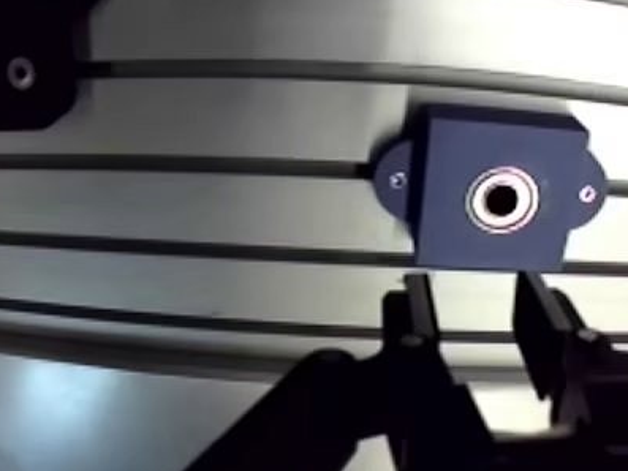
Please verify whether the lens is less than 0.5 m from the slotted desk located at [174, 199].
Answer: yes
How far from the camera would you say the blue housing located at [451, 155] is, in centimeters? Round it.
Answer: I'd say 26 cm.
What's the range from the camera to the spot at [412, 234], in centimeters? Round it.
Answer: Maybe 30 cm.
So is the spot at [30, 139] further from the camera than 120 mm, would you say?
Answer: yes
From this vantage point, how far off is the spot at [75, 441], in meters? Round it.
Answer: Depth: 0.40 m.
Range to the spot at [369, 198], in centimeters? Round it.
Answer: About 31 cm from the camera.
